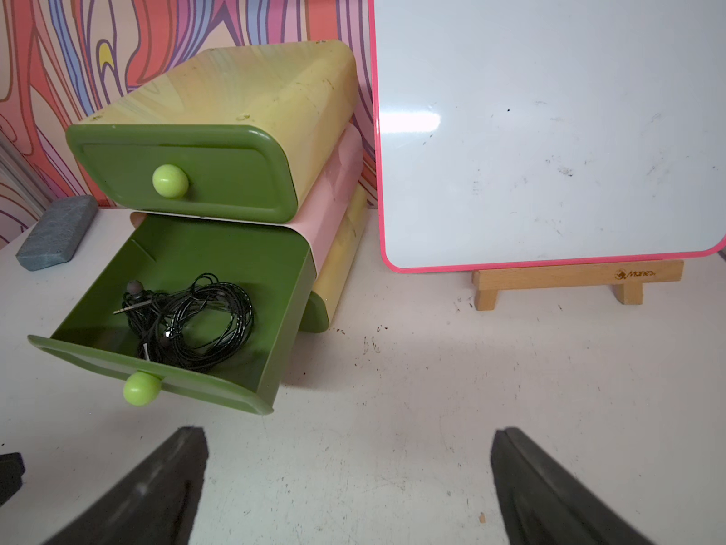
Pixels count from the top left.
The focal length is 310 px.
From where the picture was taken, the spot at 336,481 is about 0.260 m away.
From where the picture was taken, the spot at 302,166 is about 0.224 m away.
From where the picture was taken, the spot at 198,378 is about 0.190 m away.
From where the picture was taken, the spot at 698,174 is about 0.304 m away.
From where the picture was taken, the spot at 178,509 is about 0.080 m away.
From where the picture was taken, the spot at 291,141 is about 0.210 m away.
